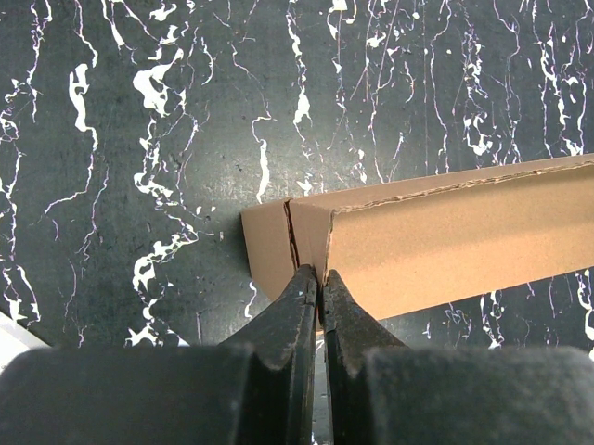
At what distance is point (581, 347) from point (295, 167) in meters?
0.385

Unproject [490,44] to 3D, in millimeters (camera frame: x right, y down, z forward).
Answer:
(205, -189, 409)

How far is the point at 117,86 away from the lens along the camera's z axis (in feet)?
1.078

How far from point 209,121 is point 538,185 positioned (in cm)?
25.4

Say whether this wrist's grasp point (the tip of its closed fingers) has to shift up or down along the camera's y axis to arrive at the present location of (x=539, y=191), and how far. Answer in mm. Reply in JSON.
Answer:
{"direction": "up", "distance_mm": 36}

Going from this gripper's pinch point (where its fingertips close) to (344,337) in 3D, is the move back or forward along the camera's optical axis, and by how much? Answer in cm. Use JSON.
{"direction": "back", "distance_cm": 6.8}

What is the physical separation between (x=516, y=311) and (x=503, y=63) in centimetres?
26.5

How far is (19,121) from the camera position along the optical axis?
1.029ft

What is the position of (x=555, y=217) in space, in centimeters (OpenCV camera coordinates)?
(14.0, -0.3, 20.6)

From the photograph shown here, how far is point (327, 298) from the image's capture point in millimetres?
112

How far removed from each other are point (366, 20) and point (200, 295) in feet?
0.964

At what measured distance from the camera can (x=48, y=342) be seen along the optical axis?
0.315 meters

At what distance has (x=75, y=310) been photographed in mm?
319

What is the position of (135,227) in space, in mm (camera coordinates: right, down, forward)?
(-128, 4, 330)

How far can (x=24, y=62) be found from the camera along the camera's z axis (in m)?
0.315

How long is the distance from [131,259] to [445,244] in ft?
0.806

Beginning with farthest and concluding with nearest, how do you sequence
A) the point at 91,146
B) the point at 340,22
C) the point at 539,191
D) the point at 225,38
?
the point at 340,22
the point at 225,38
the point at 91,146
the point at 539,191

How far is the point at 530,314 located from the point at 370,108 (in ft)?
0.917

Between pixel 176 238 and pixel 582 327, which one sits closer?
pixel 176 238

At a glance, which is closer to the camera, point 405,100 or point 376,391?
point 376,391

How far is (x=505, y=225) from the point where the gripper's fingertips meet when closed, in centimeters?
11.3

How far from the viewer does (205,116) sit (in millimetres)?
343

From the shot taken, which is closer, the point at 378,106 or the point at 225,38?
the point at 225,38

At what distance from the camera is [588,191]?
8.26 inches

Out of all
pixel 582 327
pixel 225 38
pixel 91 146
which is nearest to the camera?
pixel 91 146

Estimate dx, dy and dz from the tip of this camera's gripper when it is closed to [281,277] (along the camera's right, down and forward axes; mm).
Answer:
(-16, 10, 62)

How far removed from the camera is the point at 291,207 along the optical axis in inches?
6.81
